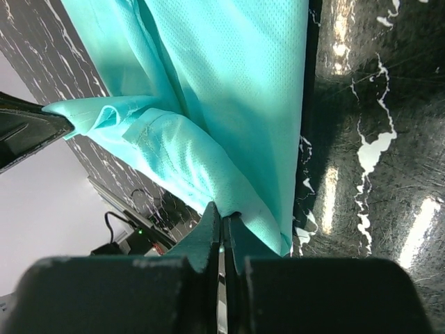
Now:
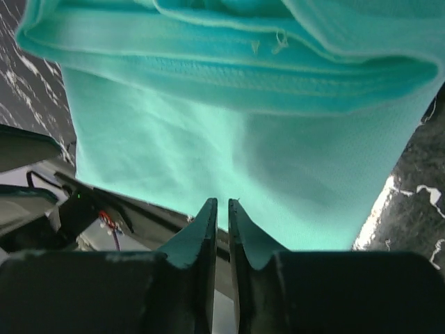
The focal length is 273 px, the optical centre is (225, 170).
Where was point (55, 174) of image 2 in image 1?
[124, 211]
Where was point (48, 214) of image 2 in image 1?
[118, 243]
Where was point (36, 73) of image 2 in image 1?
[123, 169]
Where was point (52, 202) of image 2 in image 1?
moved
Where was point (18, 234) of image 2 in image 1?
hidden
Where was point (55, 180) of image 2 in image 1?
[124, 216]
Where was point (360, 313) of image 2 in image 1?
on the gripper
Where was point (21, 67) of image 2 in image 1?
[113, 163]
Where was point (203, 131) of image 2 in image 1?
hidden
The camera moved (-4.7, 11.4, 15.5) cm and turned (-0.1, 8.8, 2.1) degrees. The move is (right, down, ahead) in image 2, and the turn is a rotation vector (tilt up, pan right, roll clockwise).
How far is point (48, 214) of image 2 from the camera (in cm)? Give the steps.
In image 1: (118, 243)
Lens distortion: small
Corrected for the turn = (118, 243) rotated by (0.1, -8.8, -2.1) degrees = (69, 253)
Shift in y = 253 - 214 = 39 px
Pixels from centre = 253 - 170 = 83 px
Depth = (focal length · move down - pixels from centre · move ahead) / shift = (273 · 11.4 - 83 · 15.5) / 39 = (3112.2 - 1286.5) / 39 = 1825.7 / 39 = 46.8 cm
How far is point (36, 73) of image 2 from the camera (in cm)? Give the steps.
In image 1: (123, 169)
Lens distortion: small
Corrected for the turn = (123, 169) rotated by (0.1, -8.8, -2.1) degrees = (72, 173)
Shift in y = 173 - 73 = 100 px
Pixels from centre = 173 - 170 = 3 px
Depth = (focal length · move down - pixels from centre · move ahead) / shift = (273 · 11.4 - 3 · 15.5) / 100 = (3112.2 - 46.5) / 100 = 3065.7 / 100 = 30.7 cm
